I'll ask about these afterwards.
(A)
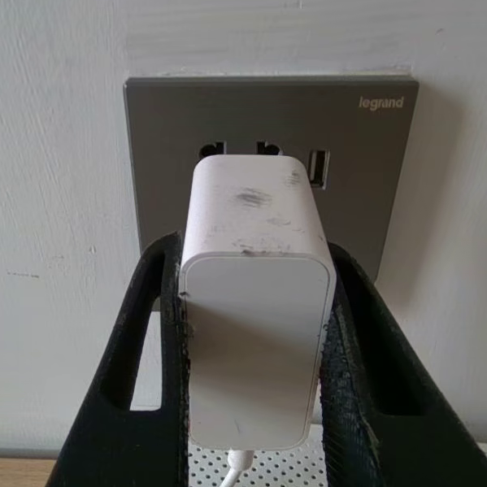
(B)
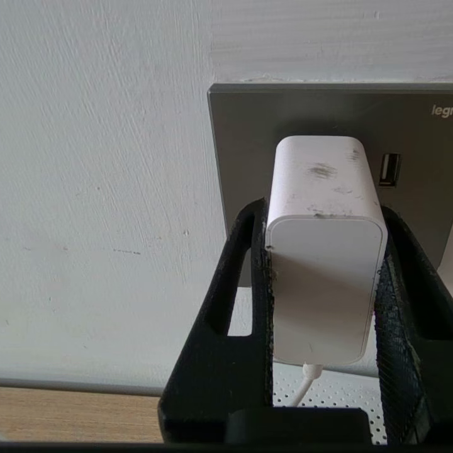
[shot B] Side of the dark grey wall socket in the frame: right.
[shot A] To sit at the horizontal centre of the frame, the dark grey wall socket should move left.
